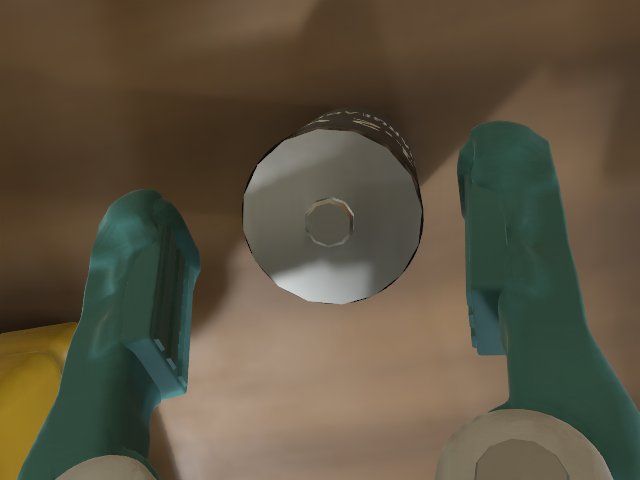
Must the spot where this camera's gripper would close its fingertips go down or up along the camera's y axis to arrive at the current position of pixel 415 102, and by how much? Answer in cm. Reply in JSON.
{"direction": "up", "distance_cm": 2.9}

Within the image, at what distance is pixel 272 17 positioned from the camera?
6.15 inches

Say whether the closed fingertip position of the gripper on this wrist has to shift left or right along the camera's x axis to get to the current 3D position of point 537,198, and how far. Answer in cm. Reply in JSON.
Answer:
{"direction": "right", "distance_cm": 3.5}

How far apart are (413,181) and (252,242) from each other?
0.032 meters

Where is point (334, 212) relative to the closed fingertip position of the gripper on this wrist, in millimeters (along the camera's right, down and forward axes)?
(3, 3, -17)

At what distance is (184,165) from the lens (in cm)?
17.0

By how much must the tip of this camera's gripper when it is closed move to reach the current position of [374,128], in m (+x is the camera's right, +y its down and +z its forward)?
(0.011, -0.015, -0.005)

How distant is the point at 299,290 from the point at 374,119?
0.046 meters

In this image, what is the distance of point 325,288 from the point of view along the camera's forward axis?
0.370ft

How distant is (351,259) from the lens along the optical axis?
4.36 inches

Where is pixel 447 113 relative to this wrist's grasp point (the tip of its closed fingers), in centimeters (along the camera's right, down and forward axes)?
(3.4, -2.6, 3.5)

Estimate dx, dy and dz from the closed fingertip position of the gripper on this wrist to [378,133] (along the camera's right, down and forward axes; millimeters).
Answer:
(11, -13, -9)

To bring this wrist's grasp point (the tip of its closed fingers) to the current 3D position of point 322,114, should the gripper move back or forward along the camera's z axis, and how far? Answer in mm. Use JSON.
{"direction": "forward", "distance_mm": 39}

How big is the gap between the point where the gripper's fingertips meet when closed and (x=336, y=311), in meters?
0.061

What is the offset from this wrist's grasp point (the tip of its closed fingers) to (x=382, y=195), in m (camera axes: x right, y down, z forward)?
(0.011, -0.001, -0.016)

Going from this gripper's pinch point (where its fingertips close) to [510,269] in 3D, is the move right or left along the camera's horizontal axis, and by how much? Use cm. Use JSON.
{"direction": "right", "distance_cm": 2.7}

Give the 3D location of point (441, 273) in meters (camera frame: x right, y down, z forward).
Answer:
(0.034, 0.009, 0.169)

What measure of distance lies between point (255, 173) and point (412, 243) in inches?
1.23

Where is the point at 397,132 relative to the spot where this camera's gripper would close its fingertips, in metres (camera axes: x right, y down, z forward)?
(0.018, -0.018, 0.020)

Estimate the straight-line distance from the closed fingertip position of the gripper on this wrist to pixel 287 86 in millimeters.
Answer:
51
